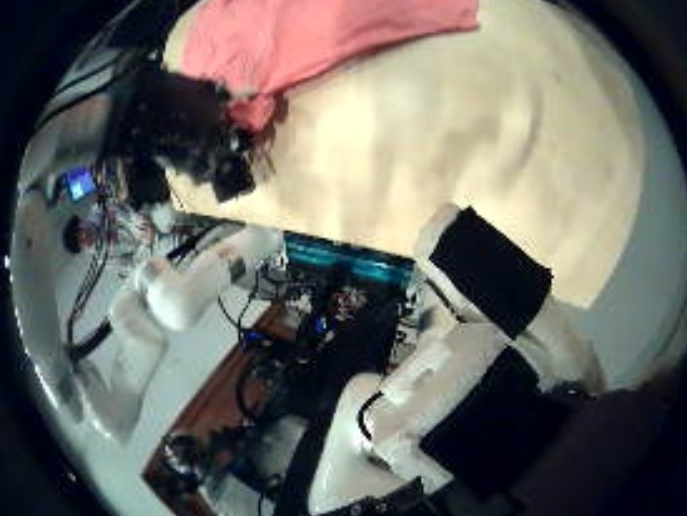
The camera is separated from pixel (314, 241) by forty-five centimetres.
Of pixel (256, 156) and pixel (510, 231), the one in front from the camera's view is pixel (510, 231).
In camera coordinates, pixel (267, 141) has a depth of thirty-one centimetres.
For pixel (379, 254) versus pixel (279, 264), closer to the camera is pixel (379, 254).
